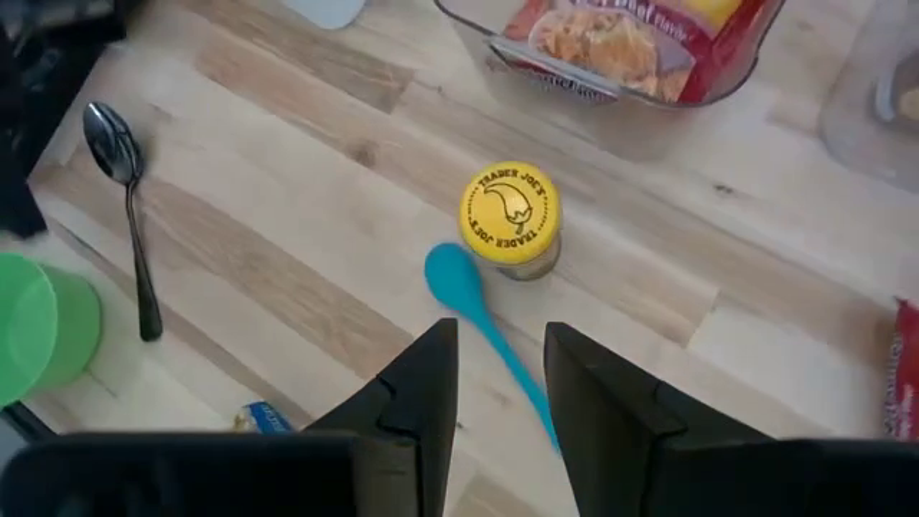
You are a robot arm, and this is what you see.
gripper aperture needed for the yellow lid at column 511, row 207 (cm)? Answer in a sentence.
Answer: The span of the yellow lid at column 511, row 207 from edge to edge is 4.7 cm.
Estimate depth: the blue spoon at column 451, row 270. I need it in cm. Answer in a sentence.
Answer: In this image, the depth of the blue spoon at column 451, row 270 is roughly 32.3 cm.
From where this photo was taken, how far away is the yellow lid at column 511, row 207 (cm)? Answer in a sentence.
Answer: From where the picture was taken, the yellow lid at column 511, row 207 is about 21.7 cm away.
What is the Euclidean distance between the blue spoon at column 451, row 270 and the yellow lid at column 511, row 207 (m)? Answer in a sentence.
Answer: The blue spoon at column 451, row 270 and the yellow lid at column 511, row 207 are 0.114 m apart.
